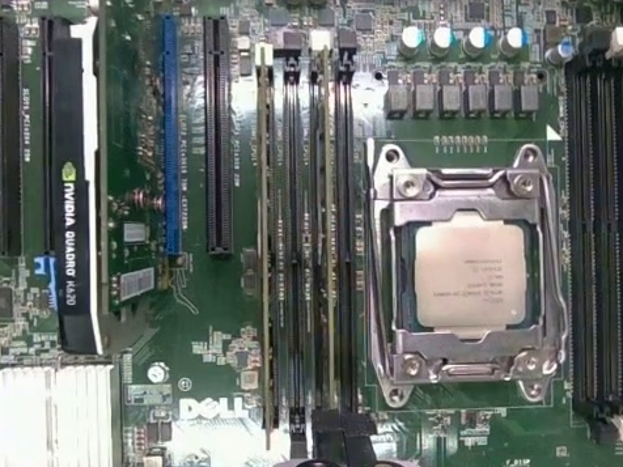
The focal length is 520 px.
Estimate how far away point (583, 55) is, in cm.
19.8
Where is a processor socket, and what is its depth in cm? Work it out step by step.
Position in the image: (470, 275)
Endpoints: (370, 273), (560, 268)
Size in pixels = √((560 − 370)² + (273 − 268)²) = 190 px
Physical size ≈ 7.5 cm
Depth = focal length × physical size / size in pixels = 520 × 7.5 / 190 = 20.5 cm
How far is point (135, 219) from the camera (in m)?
0.154
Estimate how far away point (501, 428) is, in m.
0.206
